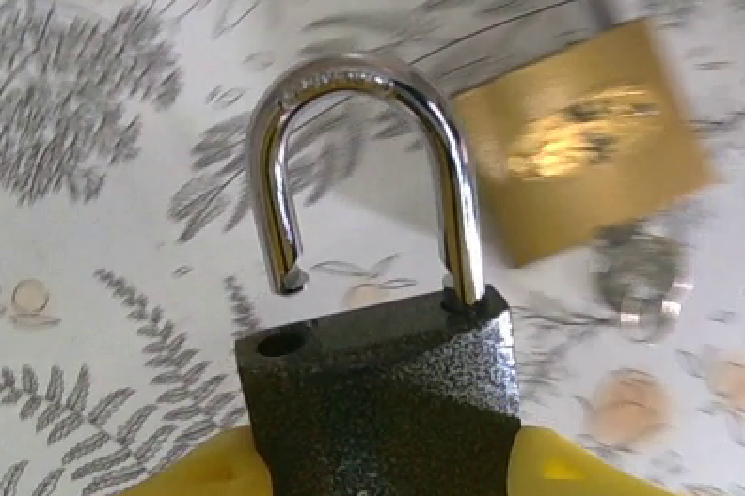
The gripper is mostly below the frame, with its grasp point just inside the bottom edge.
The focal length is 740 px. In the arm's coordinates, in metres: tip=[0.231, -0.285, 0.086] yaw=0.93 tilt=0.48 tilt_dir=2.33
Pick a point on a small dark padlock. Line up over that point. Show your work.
Small dark padlock: pixel (384, 406)
Going straight down, the gripper lands at: (398, 477)
Offset right in the image: about -0.003 m
Offset up in the image: about 0.012 m
Image right, in the arm's axes = (cos(yaw), sin(yaw)) = (cos(0.93), sin(0.93)) = (0.598, 0.802)
Image up, in the arm's axes = (-sin(yaw), cos(yaw)) = (-0.802, 0.598)
Move = offset right * image right + offset up * image up = -0.003 * (0.598, 0.802) + 0.012 * (-0.802, 0.598) = (-0.011, 0.005) m
New position = tip + move = (0.231, -0.285) + (-0.011, 0.005) = (0.220, -0.280) m
Distance to move = sqrt((-0.011)^2 + 0.005^2) = 0.012 m
Lined up before the move (within 0.02 m)? 0.012 < 0.02, so yes
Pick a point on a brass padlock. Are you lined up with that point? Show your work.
Brass padlock: pixel (586, 143)
Going straight down, the gripper lands at: (398, 477)
Offset right in the image: about 0.045 m
Offset up in the image: about 0.048 m
Image right, in the arm's axes = (cos(yaw), sin(yaw)) = (cos(0.93), sin(0.93)) = (0.598, 0.802)
Image up, in the arm's axes = (-sin(yaw), cos(yaw)) = (-0.802, 0.598)
Move = offset right * image right + offset up * image up = 0.045 * (0.598, 0.802) + 0.048 * (-0.802, 0.598) = (-0.012, 0.065) m
New position = tip + move = (0.231, -0.285) + (-0.012, 0.065) = (0.219, -0.220) m
Distance to move = sqrt((-0.012)^2 + 0.065^2) = 0.066 m
Lined up (within 0.02 m)? 0.066 >= 0.02, so no
